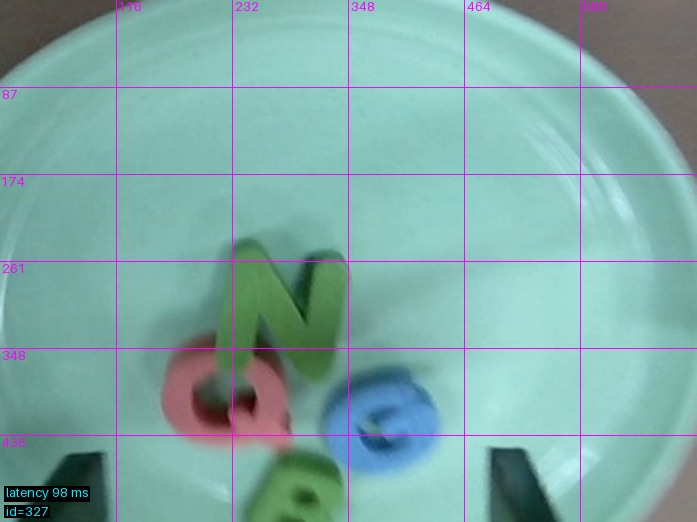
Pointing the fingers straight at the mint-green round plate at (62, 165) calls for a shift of 5.4 centimeters left and 6.3 centimeters up.
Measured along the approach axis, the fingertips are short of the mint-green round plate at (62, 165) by 2.2 centimeters.
